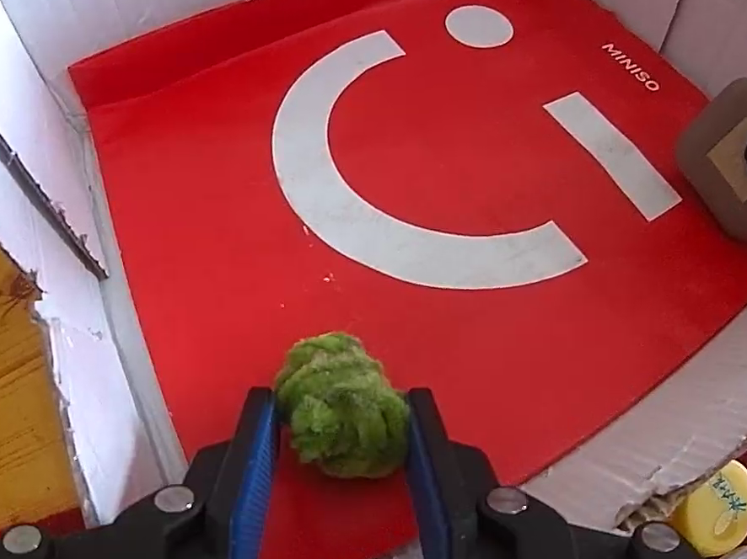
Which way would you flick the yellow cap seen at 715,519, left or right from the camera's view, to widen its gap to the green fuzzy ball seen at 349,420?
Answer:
Right
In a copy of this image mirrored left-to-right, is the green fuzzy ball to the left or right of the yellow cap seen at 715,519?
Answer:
Right
